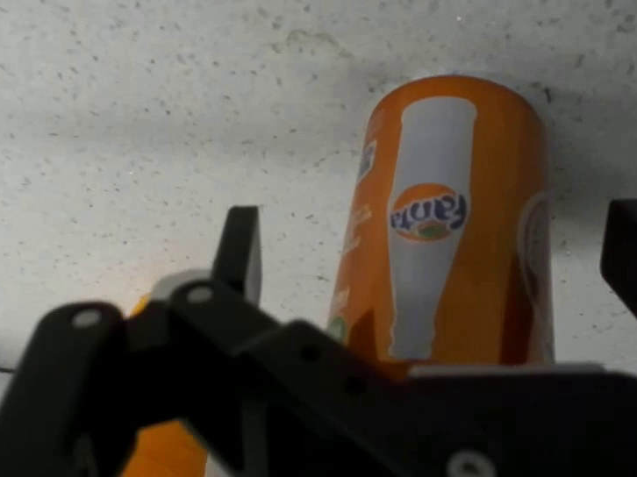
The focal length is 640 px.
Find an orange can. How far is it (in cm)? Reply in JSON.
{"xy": [443, 276], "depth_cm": 13.8}
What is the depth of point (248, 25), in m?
0.187
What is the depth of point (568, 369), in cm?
10.1
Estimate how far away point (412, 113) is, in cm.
17.4
